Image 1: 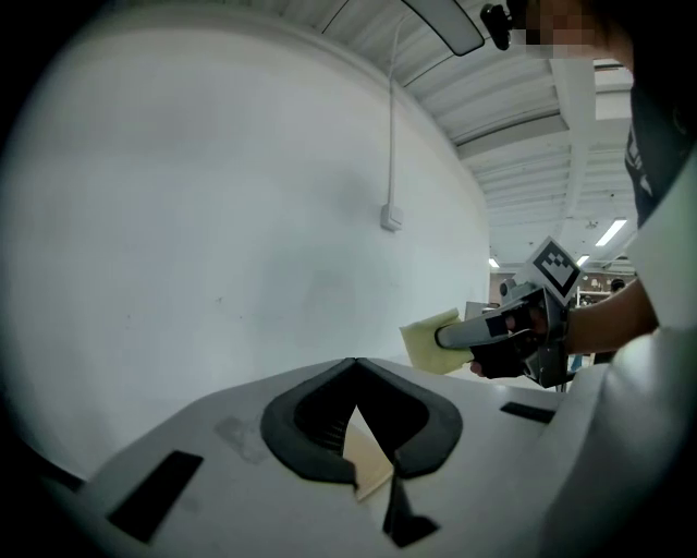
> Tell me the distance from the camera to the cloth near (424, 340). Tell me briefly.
6.9 in, roughly.
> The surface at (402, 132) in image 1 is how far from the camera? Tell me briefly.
Depth: 28.7 in.
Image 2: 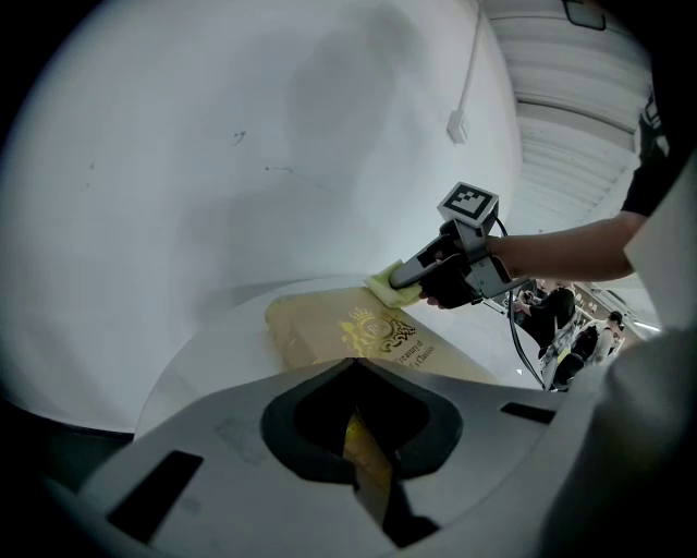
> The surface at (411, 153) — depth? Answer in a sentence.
I'd say 13.9 in.
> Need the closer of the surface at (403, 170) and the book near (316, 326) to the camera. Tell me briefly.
Should be the book near (316, 326).
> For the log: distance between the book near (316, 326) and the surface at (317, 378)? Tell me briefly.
Close to 3.0 in.
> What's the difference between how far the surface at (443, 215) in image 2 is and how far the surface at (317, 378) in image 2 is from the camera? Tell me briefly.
Looks like 5.2 in.
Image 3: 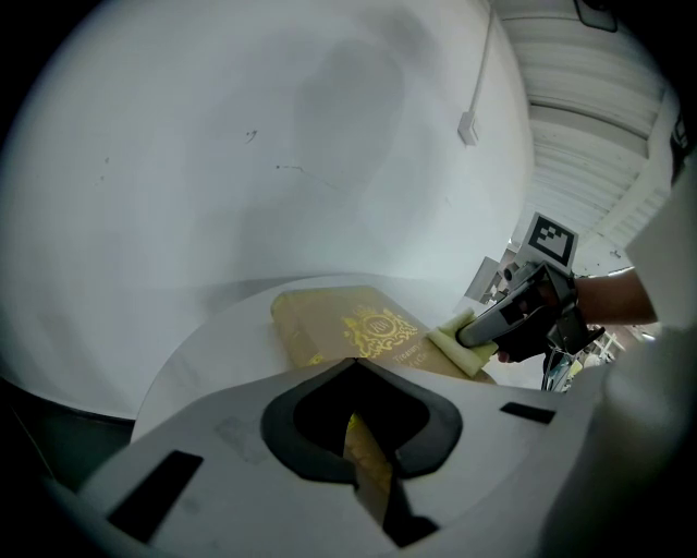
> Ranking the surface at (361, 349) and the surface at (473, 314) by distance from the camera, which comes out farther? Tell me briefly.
The surface at (473, 314), I'd say.
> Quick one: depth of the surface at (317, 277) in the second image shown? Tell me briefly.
Looks like 14.8 in.
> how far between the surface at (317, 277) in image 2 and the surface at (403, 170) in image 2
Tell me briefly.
Approximately 13.6 in.
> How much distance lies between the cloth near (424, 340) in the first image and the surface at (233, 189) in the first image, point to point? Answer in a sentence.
That's roughly 20.3 in.
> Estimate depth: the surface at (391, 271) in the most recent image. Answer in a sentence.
I'd estimate 20.3 in.
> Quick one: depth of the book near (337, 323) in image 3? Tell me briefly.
Looks like 6.1 in.
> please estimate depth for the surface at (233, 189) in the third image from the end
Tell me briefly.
About 13.3 in.
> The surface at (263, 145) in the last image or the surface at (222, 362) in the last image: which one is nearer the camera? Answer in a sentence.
The surface at (222, 362) in the last image is nearer.
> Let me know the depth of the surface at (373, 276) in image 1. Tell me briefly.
Approximately 23.4 in.
